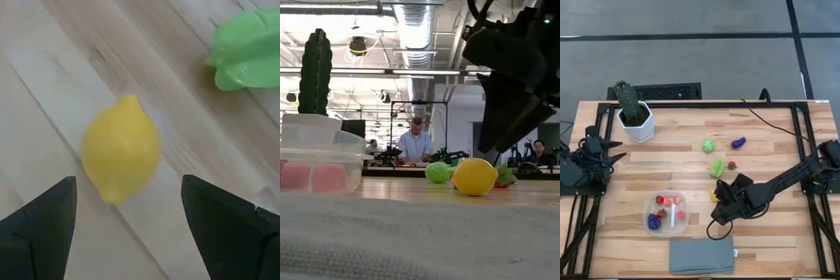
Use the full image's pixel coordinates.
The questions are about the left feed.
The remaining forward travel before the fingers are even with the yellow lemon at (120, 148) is 1 inch.
